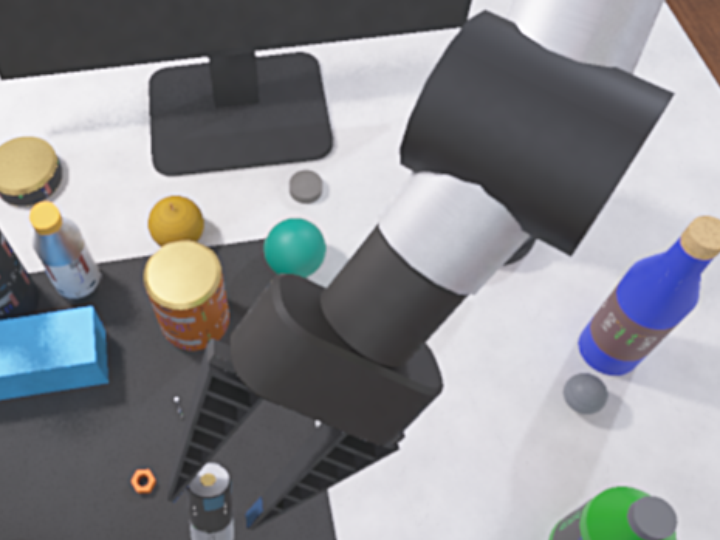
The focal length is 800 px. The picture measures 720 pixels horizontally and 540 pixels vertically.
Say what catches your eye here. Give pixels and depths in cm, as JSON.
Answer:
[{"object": "can", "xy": [24, 170], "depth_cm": 87.6}]

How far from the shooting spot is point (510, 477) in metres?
0.791

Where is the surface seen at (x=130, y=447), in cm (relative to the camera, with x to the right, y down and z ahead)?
(-22.6, 17.7, 77.1)

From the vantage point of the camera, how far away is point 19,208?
35.15 inches

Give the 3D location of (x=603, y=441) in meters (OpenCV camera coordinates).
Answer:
(0.227, 0.163, 0.815)

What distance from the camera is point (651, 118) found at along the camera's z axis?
31.8cm

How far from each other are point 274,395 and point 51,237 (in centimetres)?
43.9

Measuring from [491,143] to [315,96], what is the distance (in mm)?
682

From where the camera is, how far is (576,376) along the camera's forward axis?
0.809 meters

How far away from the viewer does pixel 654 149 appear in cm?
98.4

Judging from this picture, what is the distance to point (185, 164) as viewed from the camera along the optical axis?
3.030 feet

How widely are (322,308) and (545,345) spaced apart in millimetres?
512

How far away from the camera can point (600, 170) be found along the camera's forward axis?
317 mm

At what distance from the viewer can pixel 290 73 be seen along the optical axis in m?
0.998
